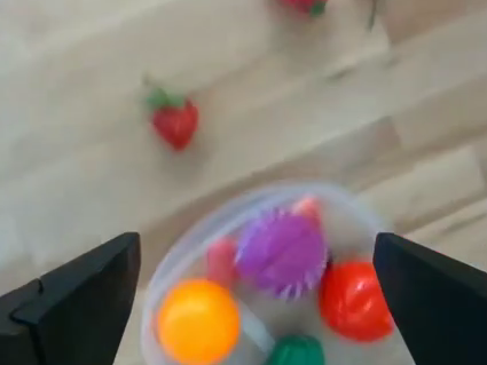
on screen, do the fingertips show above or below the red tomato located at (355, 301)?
Above.
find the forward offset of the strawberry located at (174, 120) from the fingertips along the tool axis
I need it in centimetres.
Approximately 14.5 cm.
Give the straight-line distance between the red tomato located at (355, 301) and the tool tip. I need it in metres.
Approximately 0.138 m.
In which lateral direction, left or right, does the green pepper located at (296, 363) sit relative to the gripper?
Right.
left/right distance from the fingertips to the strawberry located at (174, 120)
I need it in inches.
Left 1.9 in.
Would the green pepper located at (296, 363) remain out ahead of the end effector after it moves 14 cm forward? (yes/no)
No.
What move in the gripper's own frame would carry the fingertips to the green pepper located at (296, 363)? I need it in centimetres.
Right 3.4 cm, down 14.5 cm, forward 10.1 cm.
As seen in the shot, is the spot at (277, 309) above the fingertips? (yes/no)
No.
